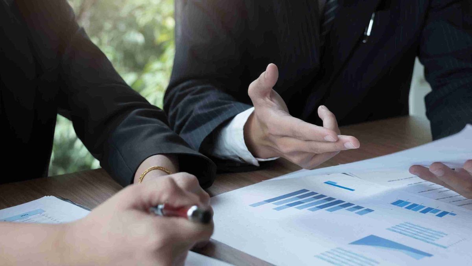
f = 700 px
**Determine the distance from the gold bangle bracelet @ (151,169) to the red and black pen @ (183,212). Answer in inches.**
13.0 inches or so.

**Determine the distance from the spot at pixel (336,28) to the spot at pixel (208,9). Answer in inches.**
11.2 inches or so.

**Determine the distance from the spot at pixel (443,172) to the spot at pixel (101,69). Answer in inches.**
24.7 inches or so.

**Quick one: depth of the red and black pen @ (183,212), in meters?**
Roughly 0.768 meters from the viewpoint.

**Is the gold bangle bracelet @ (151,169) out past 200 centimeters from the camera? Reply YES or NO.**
NO

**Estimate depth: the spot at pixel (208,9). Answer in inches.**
Estimated at 58.9 inches.

